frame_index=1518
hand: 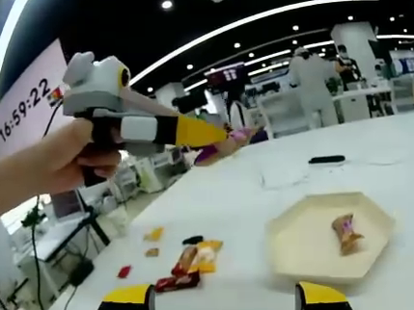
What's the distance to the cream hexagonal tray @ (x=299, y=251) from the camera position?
262 millimeters, roughly.

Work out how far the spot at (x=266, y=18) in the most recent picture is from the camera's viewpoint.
Depth: 3952 millimeters.

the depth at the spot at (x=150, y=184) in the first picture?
Estimated at 3853 millimeters.

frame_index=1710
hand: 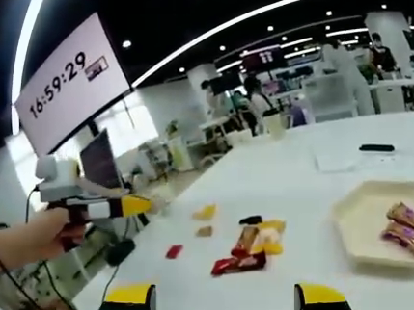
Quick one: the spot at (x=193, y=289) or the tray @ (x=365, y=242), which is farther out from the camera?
Farther: the spot at (x=193, y=289)

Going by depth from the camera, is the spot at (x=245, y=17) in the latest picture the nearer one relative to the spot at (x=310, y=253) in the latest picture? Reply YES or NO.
NO.

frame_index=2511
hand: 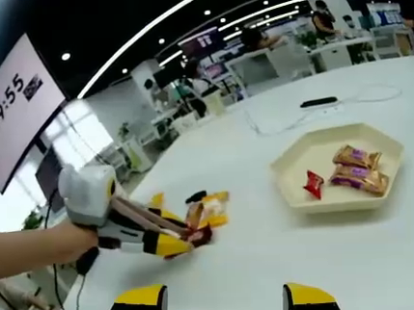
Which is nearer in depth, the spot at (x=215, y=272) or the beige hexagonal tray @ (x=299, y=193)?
The nearer one is the spot at (x=215, y=272).

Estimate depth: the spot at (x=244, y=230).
273 millimeters or so.

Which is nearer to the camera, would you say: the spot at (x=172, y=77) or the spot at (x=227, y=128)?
The spot at (x=227, y=128) is in front.

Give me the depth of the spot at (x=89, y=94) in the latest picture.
The camera is 4604 millimeters from the spot at (x=89, y=94) in the latest picture.

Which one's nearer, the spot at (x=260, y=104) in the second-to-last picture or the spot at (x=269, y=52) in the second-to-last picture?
The spot at (x=260, y=104) in the second-to-last picture is the nearer one.

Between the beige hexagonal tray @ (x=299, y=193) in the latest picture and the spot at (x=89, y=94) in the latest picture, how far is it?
That's roughly 5680 millimeters.

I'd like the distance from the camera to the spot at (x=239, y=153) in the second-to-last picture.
976 millimeters, roughly.

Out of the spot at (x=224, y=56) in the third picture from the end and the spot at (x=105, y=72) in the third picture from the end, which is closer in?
the spot at (x=105, y=72) in the third picture from the end

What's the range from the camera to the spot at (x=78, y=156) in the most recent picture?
4109 millimeters or so.

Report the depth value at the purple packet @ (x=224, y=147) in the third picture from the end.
Roughly 198 millimeters.

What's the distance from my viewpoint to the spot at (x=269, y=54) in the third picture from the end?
5240 millimeters from the camera.

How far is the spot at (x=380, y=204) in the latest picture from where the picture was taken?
163 millimeters from the camera.

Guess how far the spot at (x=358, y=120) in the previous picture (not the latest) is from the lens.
The camera is 777 millimeters from the spot at (x=358, y=120) in the previous picture (not the latest).

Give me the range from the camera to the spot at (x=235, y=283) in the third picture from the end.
It's about 257 millimeters away.

